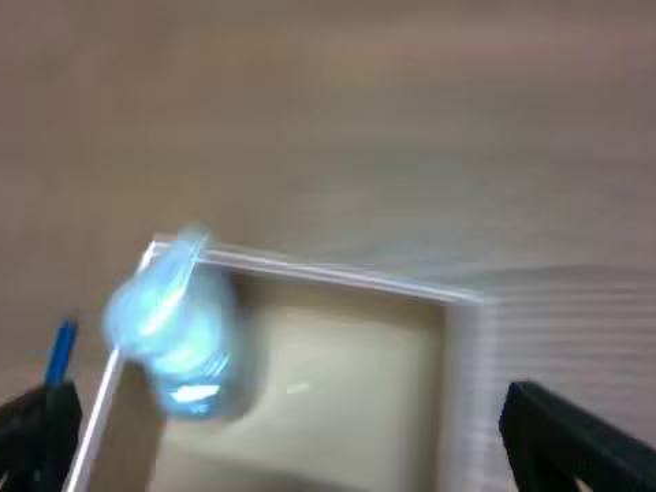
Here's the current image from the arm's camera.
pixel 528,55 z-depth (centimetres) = 41.2
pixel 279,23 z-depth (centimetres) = 43.9
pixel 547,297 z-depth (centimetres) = 33.5
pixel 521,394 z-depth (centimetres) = 9.1
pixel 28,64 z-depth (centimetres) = 43.7
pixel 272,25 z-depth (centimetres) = 43.9
